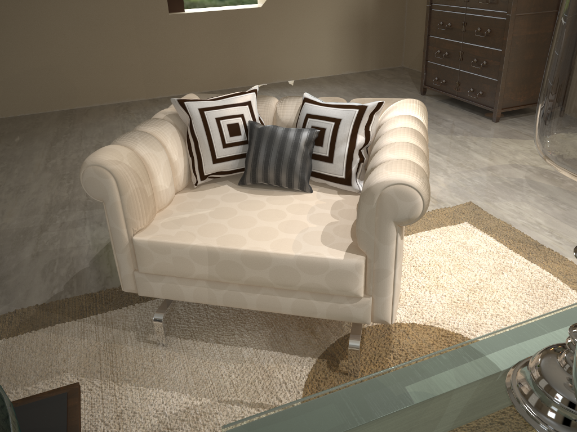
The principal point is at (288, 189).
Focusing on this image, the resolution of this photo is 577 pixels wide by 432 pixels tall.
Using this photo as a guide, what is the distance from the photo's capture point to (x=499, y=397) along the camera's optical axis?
7.19 meters

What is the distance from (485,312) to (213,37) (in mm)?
3098

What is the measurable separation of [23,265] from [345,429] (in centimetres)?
635

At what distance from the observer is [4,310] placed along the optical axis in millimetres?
1556

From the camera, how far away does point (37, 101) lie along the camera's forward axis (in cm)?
359

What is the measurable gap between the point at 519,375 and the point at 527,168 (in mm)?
1793

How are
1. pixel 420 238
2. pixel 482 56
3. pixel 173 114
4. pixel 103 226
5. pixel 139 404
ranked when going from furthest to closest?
pixel 482 56
pixel 103 226
pixel 420 238
pixel 173 114
pixel 139 404

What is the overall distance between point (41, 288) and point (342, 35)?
3.34 m

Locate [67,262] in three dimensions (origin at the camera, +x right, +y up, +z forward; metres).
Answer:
(-0.79, -0.26, 1.79)

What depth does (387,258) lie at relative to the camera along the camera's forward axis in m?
1.12

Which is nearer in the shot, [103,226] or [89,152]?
[103,226]

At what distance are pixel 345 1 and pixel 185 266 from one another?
3.48 m

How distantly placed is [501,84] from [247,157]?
2.08m

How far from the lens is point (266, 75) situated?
415cm

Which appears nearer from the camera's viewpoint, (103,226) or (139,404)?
(139,404)

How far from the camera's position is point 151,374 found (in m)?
1.27

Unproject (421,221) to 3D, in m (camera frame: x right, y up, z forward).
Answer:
(0.52, -0.13, 1.93)

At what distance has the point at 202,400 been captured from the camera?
1.19 metres

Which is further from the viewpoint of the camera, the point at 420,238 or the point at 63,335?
the point at 420,238

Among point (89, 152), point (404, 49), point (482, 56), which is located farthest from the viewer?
point (404, 49)

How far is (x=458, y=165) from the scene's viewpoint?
8.08 ft

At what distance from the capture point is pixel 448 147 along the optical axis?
2683mm

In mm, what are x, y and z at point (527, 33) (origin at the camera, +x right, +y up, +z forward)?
(1369, 896, 2863)
